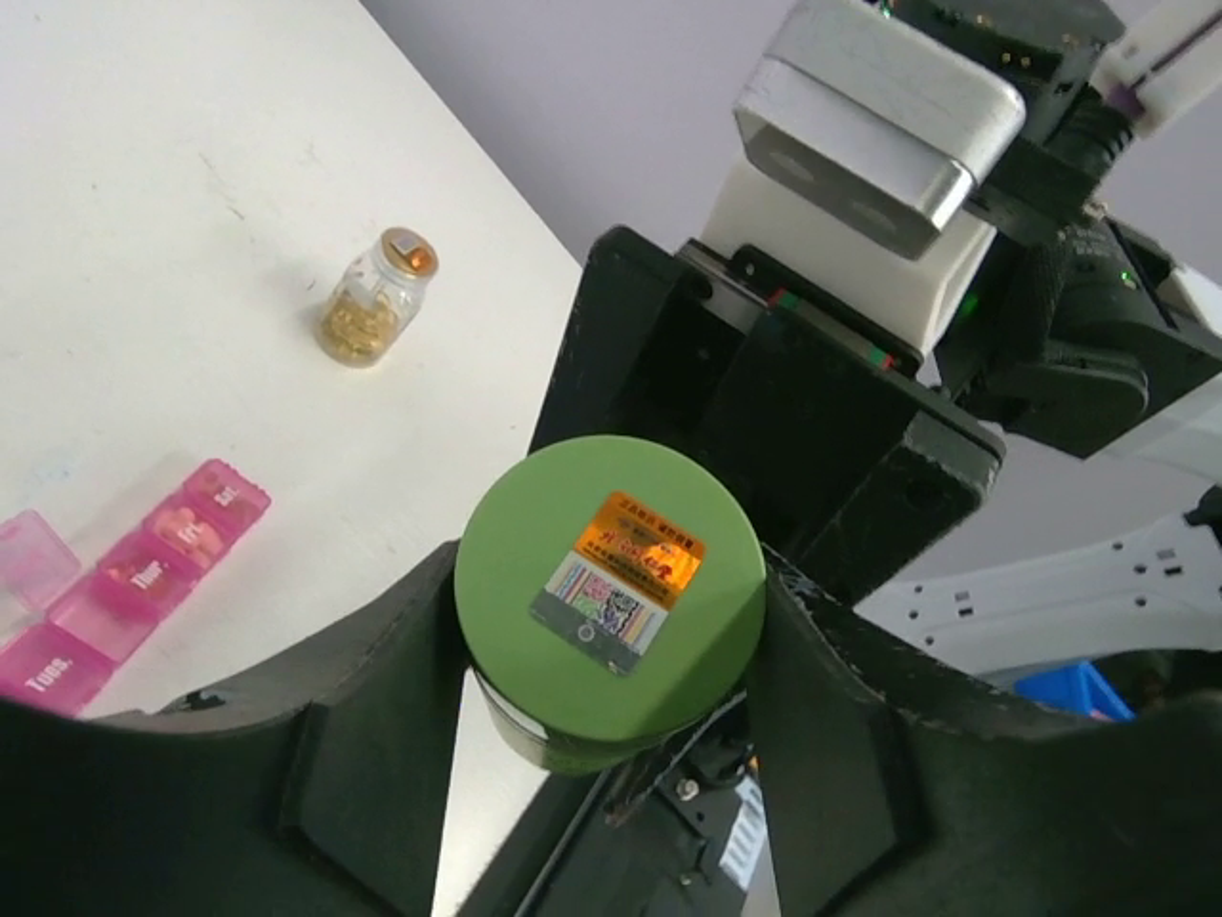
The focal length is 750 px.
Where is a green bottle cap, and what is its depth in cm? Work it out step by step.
Position in the image: (608, 574)
Opposite edges: (557, 446), (666, 736)
Span in the image = √((666 − 557)² + (736 − 446)²) = 310 px
Actual span ≈ 4.9 cm
Depth = focal length × actual span / span in the image = 750 × 4.9 / 310 = 11.9 cm
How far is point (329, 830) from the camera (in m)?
0.07
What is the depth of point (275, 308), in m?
0.49
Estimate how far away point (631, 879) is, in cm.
45.7
